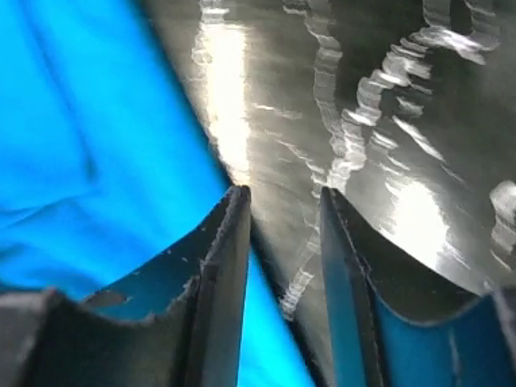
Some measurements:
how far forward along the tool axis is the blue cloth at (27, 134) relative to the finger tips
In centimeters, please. 5 centimetres
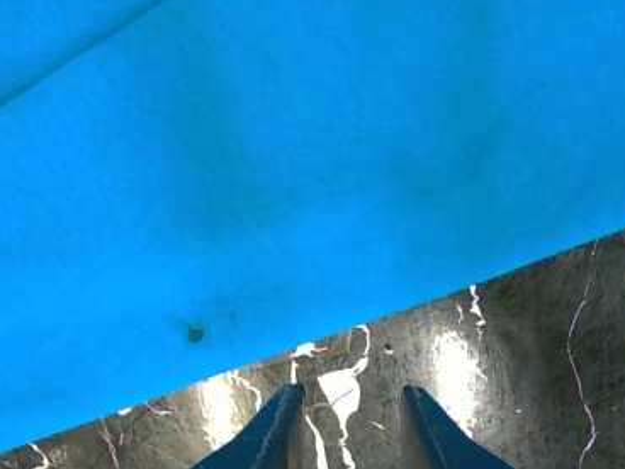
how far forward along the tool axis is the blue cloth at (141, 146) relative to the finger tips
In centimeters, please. 9 centimetres
